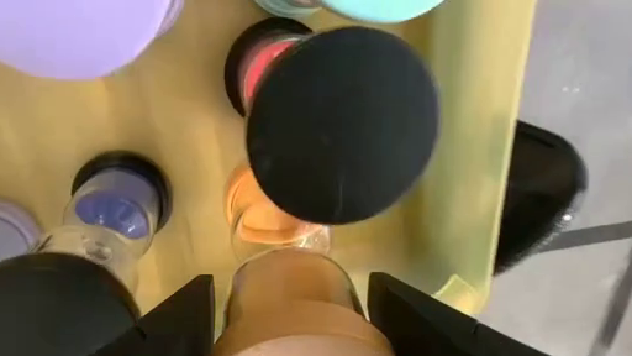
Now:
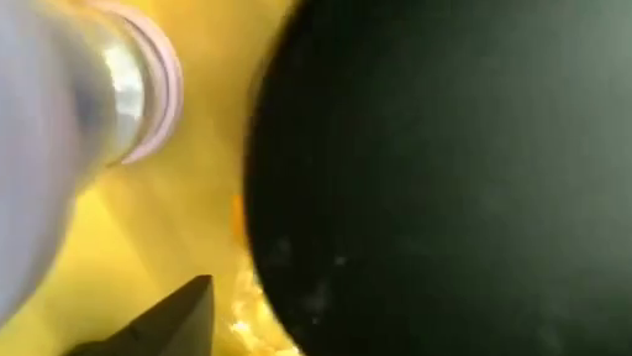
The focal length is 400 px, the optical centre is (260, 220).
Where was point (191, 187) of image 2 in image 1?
[166, 69]
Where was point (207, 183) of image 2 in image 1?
[179, 71]
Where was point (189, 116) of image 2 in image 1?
[179, 15]
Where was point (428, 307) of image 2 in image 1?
on the gripper
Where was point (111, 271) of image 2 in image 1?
[85, 116]
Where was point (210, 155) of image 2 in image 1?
[187, 50]
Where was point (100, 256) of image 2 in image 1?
[80, 101]
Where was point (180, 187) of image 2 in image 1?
[158, 67]
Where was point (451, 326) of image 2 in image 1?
on the gripper
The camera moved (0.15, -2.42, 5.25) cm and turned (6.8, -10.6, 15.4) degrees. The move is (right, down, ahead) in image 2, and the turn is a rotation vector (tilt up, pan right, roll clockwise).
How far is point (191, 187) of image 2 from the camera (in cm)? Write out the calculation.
Same point in image 1: (166, 69)
Lens distortion: small
Corrected for the turn = (166, 69) rotated by (-6.8, 10.6, -15.4) degrees = (215, 143)
Parallax in y = 143 − 187 = -44 px
Pixels from centre = 143 − 220 = -77 px
Depth = (focal length × move down − pixels from centre × move ahead) ÷ parallax = (400 × (-2.42) − (-77) × 5.25) ÷ (-44) = (-968 − (-404.25)) ÷ (-44) = -563.75 ÷ (-44) = 12.8 cm
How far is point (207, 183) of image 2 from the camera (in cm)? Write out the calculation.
Same point in image 1: (179, 71)
Lens distortion: small
Corrected for the turn = (179, 71) rotated by (-6.8, 10.6, -15.4) degrees = (227, 141)
Parallax in y = 141 − 183 = -42 px
Pixels from centre = 141 − 220 = -79 px
Depth = (focal length × move down − pixels from centre × move ahead) ÷ parallax = (400 × (-2.42) − (-79) × 5.25) ÷ (-42) = (-968 − (-414.75)) ÷ (-42) = -553.25 ÷ (-42) = 13.2 cm
